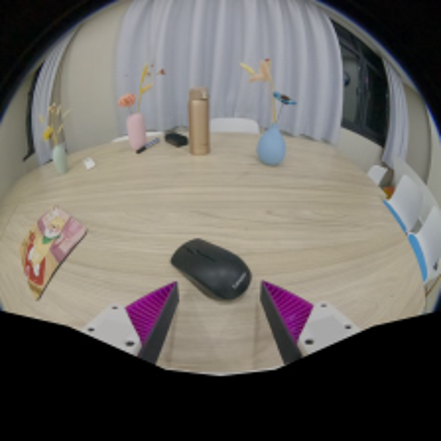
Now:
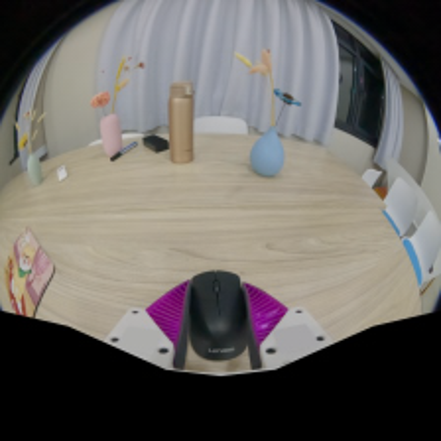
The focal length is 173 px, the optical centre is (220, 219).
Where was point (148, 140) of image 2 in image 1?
[169, 137]
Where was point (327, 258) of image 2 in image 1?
[320, 226]
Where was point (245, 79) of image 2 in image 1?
[254, 83]
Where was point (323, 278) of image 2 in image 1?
[315, 239]
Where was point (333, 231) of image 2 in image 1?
[327, 207]
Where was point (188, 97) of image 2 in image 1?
[204, 100]
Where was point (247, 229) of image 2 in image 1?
[251, 200]
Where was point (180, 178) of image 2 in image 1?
[198, 165]
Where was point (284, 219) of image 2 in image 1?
[283, 195]
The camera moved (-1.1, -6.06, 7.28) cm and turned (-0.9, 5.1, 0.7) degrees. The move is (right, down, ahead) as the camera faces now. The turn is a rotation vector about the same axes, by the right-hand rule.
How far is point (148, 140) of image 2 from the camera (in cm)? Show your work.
Match in image 1: (169, 137)
Lens distortion: too large to triangulate
Estimated depth ≈ 50.1 cm
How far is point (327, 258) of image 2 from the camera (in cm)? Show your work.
Match in image 1: (320, 226)
Lens distortion: too large to triangulate
Estimated depth ≈ 24.5 cm
